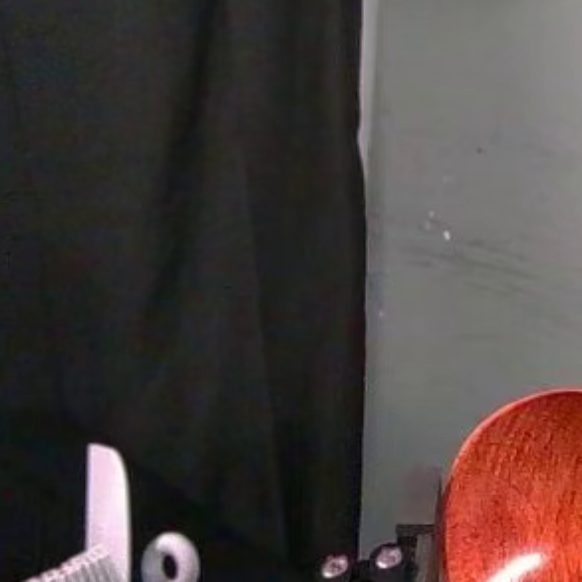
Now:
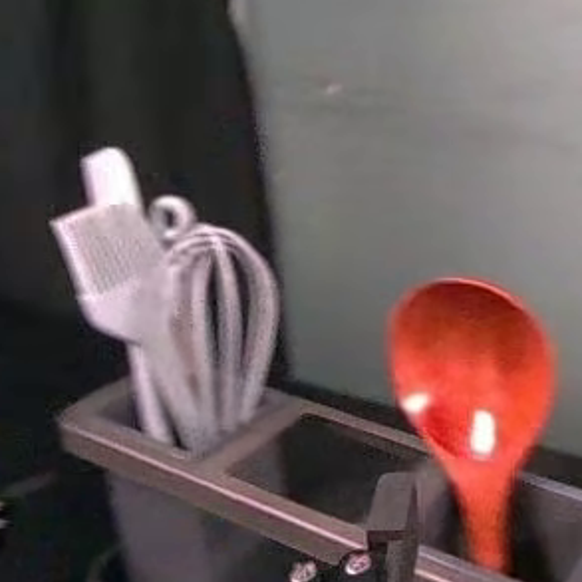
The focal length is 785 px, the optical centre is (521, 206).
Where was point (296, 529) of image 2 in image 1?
out of view
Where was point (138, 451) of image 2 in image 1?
out of view
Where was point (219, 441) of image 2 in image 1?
out of view
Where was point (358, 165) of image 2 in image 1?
[464, 321]
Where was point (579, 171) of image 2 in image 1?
out of view
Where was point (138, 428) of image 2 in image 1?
out of view
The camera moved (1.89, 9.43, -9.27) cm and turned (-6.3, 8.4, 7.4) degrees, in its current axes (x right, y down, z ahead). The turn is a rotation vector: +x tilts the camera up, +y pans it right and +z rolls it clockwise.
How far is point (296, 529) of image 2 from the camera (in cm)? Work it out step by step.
Match in image 1: out of view, so can't triangulate
Depth by eye ≈ 25.9 cm
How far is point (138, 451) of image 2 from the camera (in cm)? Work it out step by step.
Match in image 1: out of view, so can't triangulate
Depth by eye ≈ 29.3 cm
